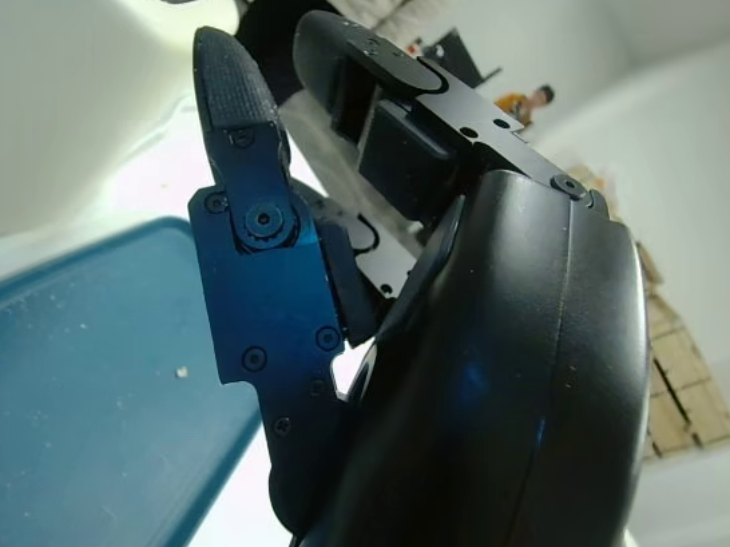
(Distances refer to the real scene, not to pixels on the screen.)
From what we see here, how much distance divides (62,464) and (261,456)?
0.125 meters

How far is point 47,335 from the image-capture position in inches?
8.47

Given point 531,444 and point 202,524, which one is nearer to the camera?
point 531,444

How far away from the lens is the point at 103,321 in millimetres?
242

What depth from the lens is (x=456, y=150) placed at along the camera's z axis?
3.49 inches

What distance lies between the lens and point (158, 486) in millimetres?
229

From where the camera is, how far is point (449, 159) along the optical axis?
87 mm

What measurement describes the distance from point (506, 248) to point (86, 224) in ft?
0.940

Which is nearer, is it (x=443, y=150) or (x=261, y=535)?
(x=443, y=150)

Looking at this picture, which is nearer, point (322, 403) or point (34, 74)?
point (322, 403)

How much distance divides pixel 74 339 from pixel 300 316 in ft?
0.710

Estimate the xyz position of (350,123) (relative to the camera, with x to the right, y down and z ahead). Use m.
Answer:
(-0.004, -0.040, 0.106)

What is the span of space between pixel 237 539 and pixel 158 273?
18.2cm

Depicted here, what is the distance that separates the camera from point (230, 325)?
72 millimetres

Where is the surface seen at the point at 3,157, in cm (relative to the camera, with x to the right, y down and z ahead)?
(-16.7, -5.4, 18.1)

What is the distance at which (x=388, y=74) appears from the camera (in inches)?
3.67

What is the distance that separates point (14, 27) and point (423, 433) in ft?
0.668

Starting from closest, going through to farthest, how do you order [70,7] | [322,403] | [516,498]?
1. [516,498]
2. [322,403]
3. [70,7]

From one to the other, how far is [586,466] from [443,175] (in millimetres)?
60

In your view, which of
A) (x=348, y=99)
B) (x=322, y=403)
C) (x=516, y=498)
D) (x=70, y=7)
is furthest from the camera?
(x=70, y=7)

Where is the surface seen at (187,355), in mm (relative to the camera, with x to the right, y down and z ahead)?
(-122, 56, 278)

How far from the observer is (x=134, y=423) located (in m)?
0.232

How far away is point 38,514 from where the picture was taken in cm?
18.1
